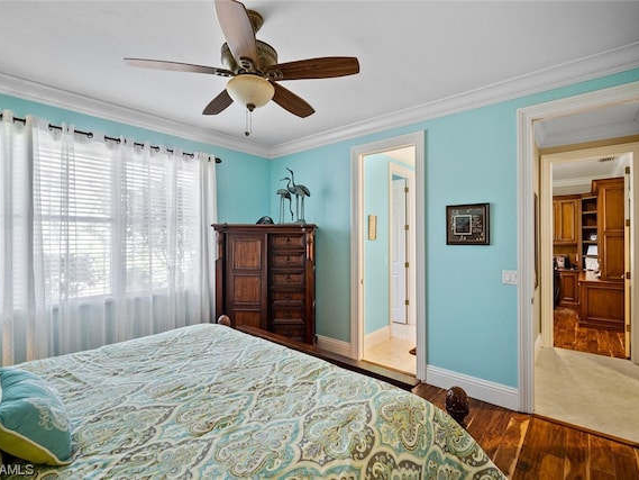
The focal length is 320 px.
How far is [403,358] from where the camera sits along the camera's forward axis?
12.3 ft

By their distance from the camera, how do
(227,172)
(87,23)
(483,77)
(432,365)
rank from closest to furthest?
1. (87,23)
2. (483,77)
3. (432,365)
4. (227,172)

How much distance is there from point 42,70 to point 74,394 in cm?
238

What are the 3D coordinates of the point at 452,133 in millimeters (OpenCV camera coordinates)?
(1195, -962, 2855)

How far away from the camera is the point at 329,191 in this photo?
12.5 feet

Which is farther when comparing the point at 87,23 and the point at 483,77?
the point at 483,77

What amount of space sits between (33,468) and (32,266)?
2159 mm

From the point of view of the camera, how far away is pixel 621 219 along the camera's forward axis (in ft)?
14.7

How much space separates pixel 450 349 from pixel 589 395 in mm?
1215

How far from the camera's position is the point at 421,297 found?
3007 millimetres

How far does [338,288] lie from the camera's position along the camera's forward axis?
12.3ft

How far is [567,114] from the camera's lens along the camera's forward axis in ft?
7.69

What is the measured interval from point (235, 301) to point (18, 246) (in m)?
1.81

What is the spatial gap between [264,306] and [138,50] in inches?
95.6

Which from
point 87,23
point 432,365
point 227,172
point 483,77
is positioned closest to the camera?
point 87,23

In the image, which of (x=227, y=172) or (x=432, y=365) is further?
(x=227, y=172)

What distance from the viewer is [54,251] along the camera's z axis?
2.59 metres

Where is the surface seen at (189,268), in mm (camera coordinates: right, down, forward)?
(-1422, 307, 3455)

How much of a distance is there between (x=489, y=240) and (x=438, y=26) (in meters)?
1.66

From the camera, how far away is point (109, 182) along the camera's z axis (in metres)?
2.90

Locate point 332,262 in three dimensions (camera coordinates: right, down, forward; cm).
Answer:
(16, 27, 380)

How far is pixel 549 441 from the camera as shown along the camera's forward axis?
6.99 ft
